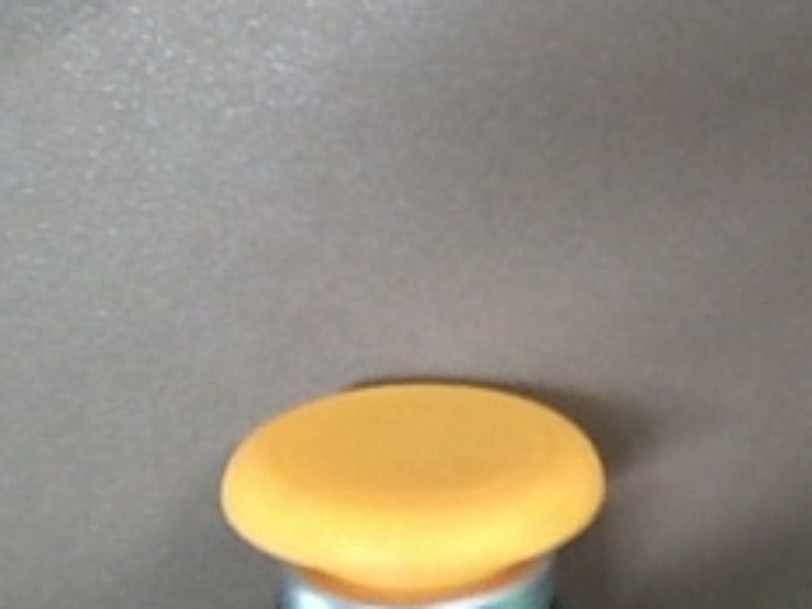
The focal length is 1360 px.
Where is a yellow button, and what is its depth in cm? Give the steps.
Location: (400, 491)
Opposite edges: (222, 495), (603, 495)
Size in pixels = 603 - 222 = 381 px
True size ~ 3.9 cm
Depth = focal length * true size / size in pixels = 1360 * 3.9 / 381 = 13.9 cm
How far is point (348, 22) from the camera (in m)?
0.152
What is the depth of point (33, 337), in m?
0.164
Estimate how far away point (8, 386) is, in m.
0.166
